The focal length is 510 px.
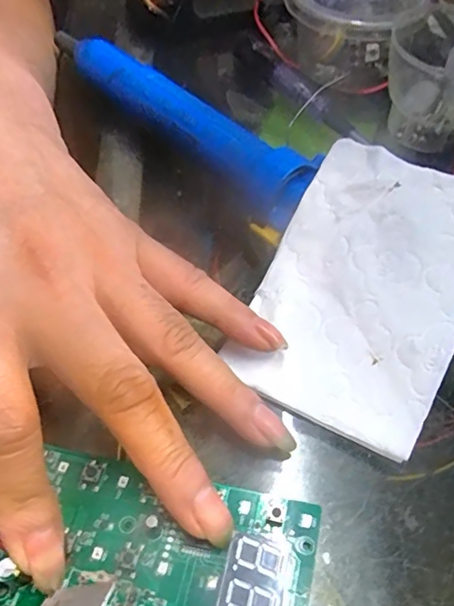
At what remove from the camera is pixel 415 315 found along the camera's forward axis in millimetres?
197

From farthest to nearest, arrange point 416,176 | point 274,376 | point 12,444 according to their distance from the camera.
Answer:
1. point 416,176
2. point 274,376
3. point 12,444

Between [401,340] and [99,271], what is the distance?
4.46 inches

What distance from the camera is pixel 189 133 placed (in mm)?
265

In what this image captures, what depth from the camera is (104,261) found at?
0.599 feet

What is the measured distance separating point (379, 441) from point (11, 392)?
4.92 inches

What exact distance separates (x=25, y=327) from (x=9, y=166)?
0.186 ft

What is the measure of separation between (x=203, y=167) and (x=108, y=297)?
0.106 meters

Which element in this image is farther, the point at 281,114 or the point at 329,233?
the point at 281,114

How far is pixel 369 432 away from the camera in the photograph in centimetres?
18.5

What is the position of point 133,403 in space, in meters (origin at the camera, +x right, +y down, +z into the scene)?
(-0.029, 0.031, 0.158)

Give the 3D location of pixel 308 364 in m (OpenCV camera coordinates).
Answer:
(0.033, 0.025, 0.201)

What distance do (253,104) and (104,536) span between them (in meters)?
0.267

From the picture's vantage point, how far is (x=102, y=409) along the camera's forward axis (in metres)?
0.159

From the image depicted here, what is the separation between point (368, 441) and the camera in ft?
0.603

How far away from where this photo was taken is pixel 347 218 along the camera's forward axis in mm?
220

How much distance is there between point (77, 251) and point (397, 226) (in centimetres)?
12.4

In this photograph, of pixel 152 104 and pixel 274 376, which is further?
pixel 152 104

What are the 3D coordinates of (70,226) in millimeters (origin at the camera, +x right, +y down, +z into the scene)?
(-51, -24, 180)

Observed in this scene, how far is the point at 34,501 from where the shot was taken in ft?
0.486

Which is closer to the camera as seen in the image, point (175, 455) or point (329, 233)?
point (175, 455)

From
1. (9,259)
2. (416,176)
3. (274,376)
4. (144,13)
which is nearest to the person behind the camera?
(9,259)

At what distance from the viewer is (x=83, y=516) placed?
0.169 m
